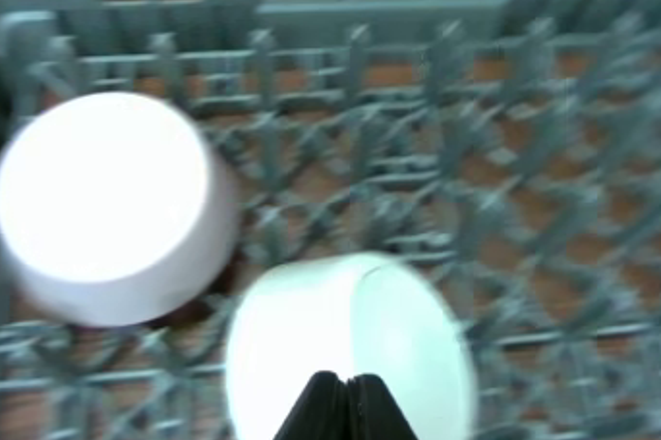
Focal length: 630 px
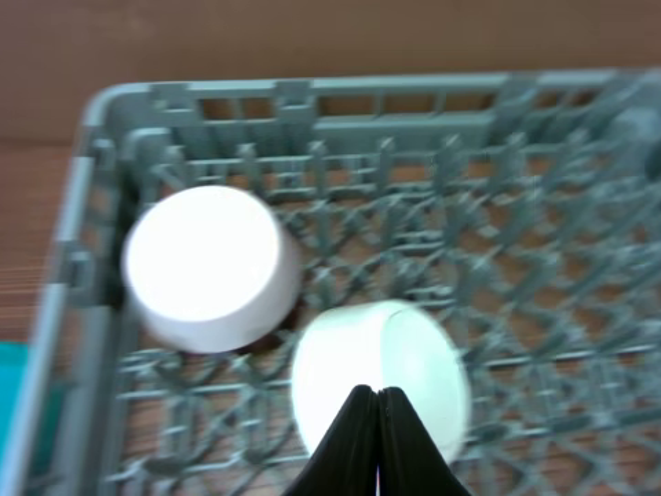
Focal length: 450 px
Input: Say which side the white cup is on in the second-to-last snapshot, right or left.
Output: Left
